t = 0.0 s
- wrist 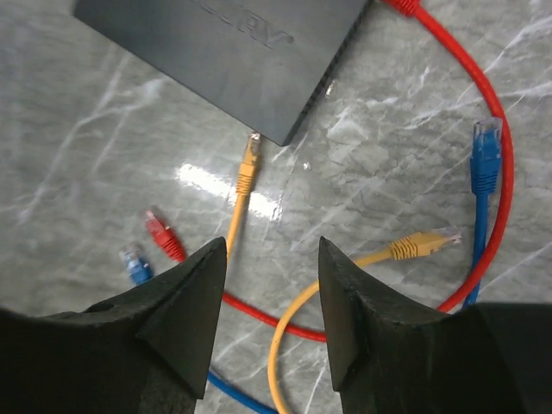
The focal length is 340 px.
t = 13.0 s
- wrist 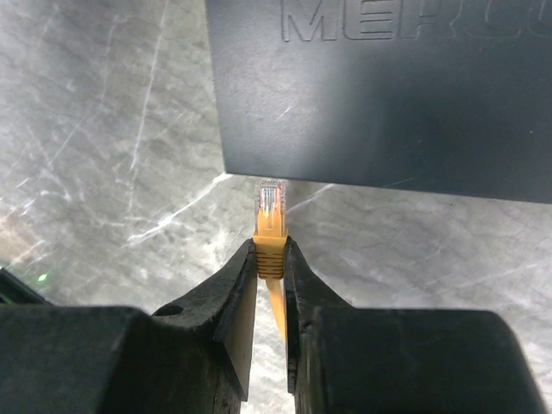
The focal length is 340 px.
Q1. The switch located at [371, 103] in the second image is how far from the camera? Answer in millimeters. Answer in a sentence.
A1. The z-distance from the camera to the switch located at [371, 103] in the second image is 98 millimetres.

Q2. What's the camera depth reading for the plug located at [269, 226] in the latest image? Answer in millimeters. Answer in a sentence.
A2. By my estimate, the plug located at [269, 226] in the latest image is 139 millimetres from the camera.

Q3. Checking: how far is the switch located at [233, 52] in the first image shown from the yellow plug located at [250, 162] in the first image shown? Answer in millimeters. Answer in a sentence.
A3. Going straight from the switch located at [233, 52] in the first image shown to the yellow plug located at [250, 162] in the first image shown covers 66 millimetres.

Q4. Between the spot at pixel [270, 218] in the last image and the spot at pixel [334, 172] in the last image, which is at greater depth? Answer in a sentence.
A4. In terms of distance to the camera, between the spot at pixel [270, 218] in the last image and the spot at pixel [334, 172] in the last image the larger belongs to the spot at pixel [270, 218] in the last image.

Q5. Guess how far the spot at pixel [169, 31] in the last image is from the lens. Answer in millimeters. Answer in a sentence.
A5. Seen from the camera, the spot at pixel [169, 31] in the last image lies at a depth of 135 millimetres.

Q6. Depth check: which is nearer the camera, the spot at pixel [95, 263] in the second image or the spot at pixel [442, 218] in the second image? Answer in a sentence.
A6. Comparing how far the spot at pixel [95, 263] in the second image and the spot at pixel [442, 218] in the second image are from the camera, the nearer is the spot at pixel [442, 218] in the second image.

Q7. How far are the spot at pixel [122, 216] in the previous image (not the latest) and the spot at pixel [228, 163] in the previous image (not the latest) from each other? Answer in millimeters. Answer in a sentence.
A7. The 3D distance between the spot at pixel [122, 216] in the previous image (not the latest) and the spot at pixel [228, 163] in the previous image (not the latest) comes to 99 millimetres.

